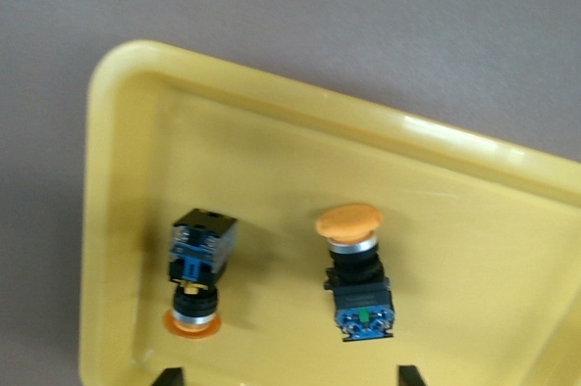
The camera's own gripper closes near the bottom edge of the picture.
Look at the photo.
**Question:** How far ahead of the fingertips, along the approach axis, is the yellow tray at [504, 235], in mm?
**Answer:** roughly 70 millimeters

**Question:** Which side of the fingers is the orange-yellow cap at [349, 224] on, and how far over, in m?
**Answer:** right by 0.030 meters

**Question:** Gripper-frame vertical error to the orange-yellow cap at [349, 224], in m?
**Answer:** up by 0.061 meters

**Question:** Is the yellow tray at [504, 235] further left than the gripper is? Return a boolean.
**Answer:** false

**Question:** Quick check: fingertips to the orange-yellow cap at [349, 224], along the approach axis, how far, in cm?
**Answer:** roughly 5.0 centimeters

